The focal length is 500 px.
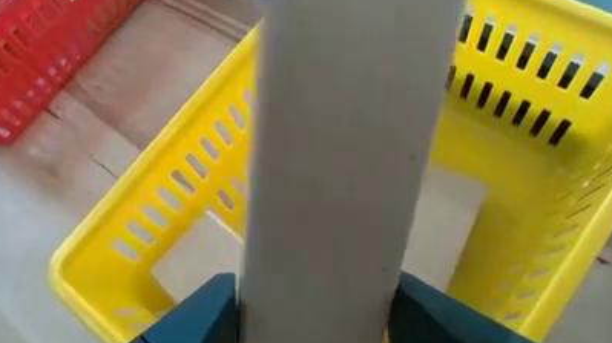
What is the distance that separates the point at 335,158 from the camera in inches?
3.14

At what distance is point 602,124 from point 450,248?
0.062m

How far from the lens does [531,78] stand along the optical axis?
0.565 ft

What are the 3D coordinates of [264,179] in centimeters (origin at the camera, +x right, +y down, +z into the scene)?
(-0.7, 0.1, 8.0)

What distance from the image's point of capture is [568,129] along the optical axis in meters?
0.178

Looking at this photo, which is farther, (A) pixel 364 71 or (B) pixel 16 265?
(B) pixel 16 265

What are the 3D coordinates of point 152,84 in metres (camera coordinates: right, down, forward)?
(-0.072, -0.040, 0.231)

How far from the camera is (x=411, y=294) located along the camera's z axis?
9.2 cm

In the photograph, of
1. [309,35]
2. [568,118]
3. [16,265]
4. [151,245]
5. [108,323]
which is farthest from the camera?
[16,265]

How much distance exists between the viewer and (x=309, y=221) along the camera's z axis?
0.274 ft

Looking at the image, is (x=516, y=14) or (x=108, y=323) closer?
(x=108, y=323)

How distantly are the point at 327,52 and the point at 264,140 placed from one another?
0.016 m

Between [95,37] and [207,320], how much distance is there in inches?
7.98

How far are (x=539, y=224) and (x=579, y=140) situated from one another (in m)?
0.031

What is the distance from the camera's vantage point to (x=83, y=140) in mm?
222

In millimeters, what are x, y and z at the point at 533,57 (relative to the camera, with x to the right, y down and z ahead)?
(72, -36, 166)

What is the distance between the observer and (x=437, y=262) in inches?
6.38

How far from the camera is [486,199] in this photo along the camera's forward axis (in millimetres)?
185

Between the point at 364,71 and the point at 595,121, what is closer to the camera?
the point at 364,71

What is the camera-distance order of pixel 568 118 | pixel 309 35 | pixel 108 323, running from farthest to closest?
pixel 568 118, pixel 108 323, pixel 309 35

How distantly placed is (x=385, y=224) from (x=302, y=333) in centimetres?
2.7

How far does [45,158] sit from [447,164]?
0.175 meters

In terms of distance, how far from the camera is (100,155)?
21.7cm
